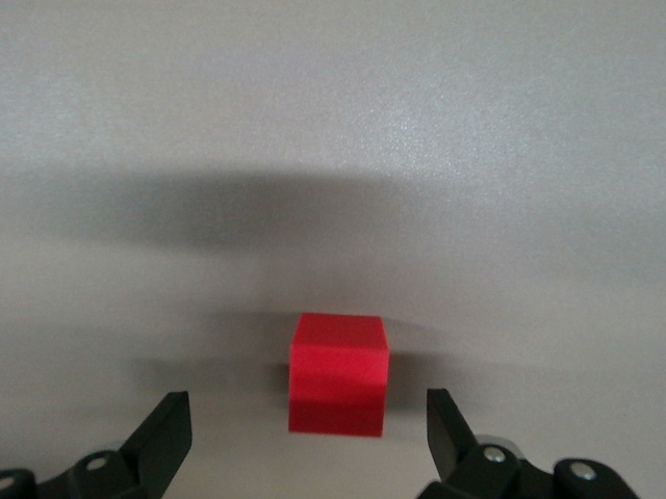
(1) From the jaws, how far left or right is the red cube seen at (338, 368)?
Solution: right 0.5 inches
